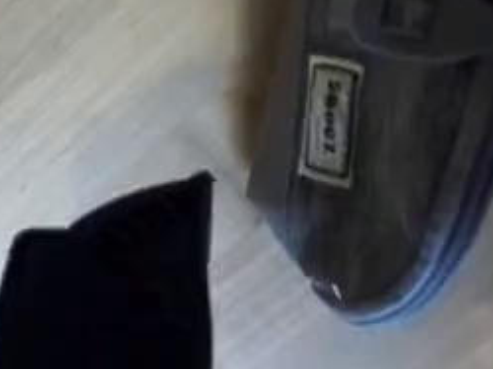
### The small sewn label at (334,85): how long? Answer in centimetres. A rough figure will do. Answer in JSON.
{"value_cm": 4}

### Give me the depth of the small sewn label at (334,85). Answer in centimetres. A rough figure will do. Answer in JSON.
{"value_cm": 21}

